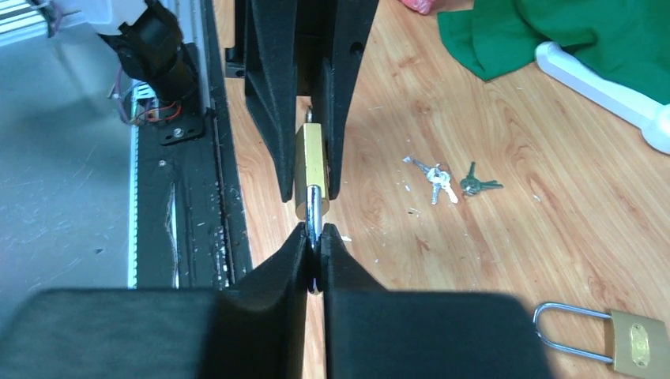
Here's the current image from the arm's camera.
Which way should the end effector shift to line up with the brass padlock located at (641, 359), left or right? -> Right.
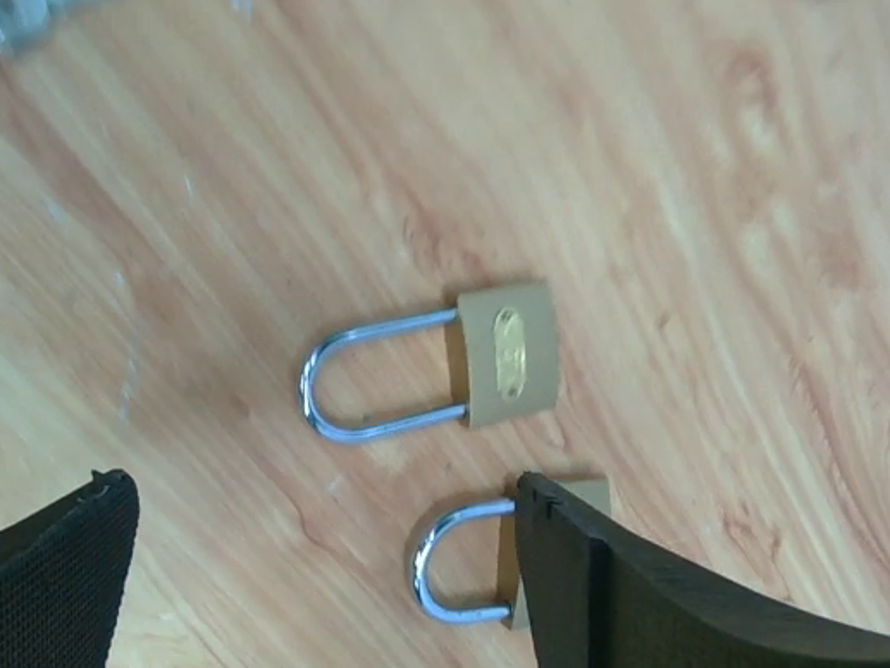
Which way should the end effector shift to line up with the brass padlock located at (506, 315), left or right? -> Right.
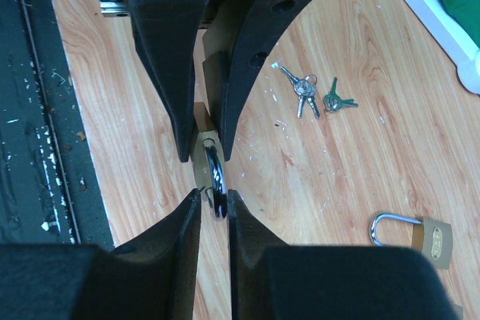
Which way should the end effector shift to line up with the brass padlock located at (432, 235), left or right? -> Right.
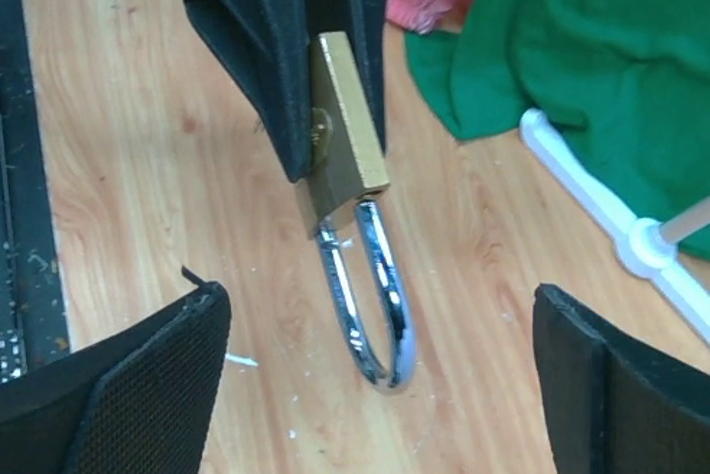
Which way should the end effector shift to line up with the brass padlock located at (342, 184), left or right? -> Left.
